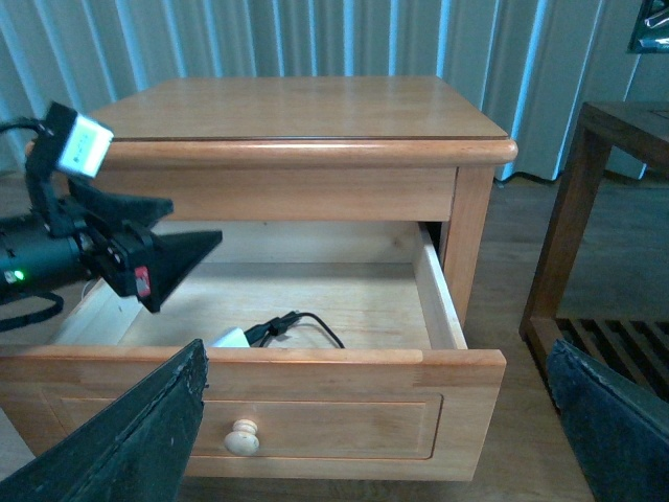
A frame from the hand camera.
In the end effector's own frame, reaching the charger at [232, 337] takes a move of 98 millimeters left, 172 millimeters down and 201 millimeters forward.
